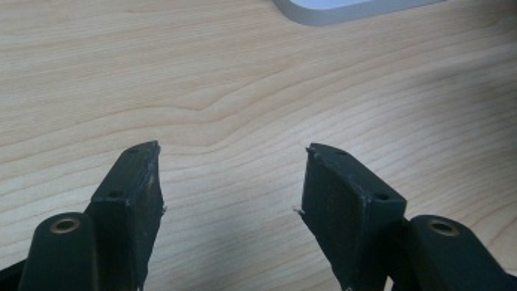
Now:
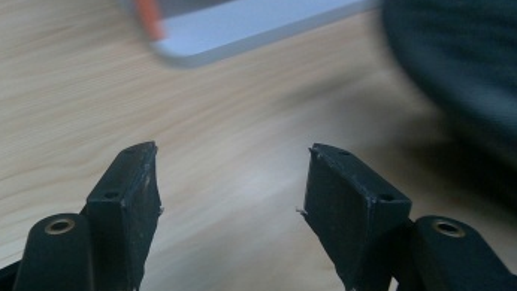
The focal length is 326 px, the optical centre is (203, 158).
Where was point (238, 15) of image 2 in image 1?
out of view
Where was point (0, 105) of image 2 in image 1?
[114, 36]
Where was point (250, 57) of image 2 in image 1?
[384, 22]
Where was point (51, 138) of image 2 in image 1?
[166, 76]
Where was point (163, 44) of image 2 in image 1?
out of view
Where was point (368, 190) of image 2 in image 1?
on the gripper
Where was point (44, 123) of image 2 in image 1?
[158, 60]
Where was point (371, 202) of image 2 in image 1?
on the gripper
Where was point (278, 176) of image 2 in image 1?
[419, 155]
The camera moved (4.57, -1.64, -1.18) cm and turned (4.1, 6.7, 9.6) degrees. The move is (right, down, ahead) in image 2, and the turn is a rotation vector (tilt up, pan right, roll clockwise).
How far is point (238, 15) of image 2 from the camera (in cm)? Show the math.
Same point in image 1: out of view, so can't triangulate
Depth ≈ 28.1 cm
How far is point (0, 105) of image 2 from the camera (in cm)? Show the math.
Same point in image 1: (114, 36)
Lens distortion: small
With the camera's turn undone = (114, 36) rotated by (-4.1, -6.7, -9.6) degrees = (56, 77)
Disparity in x = 56 - 0 = 56 px
Pixels from centre = 56 - 203 = -147 px
Depth = (focal length × move right - pixels from centre × move ahead) / disparity = (326 × 4.57 - (-147) × (-1.18)) / 56 = (1489.82 - 173.46) / 56 = 1316.36 / 56 = 23.5 cm
